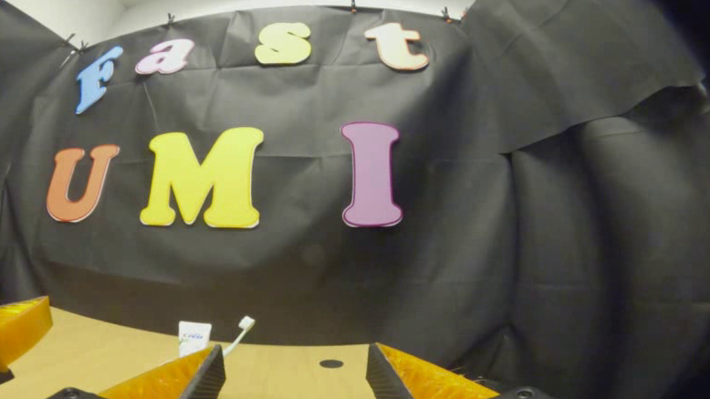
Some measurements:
is the spot at (437, 105) behind the toothpaste at pixel (193, 336) depth-wise
Reply YES or NO.
Answer: YES
i need the depth for the spot at (426, 236)
(Unit: meters)
Answer: 0.809 m
Quick one: depth of the spot at (328, 113)? (Unit: meters)
Answer: 0.904 m
Looking at this photo, is the spot at (150, 72) farther from the camera than the spot at (266, 317)? Reply YES or NO.
Answer: YES
Can you tell how far the spot at (137, 194) is from the camera? (Unit: meters)
Answer: 0.739 m
Could you tell me how far apart the spot at (426, 236) and the toothpaste at pixel (193, 336) really are? (Unit: meters)
Answer: 0.652 m
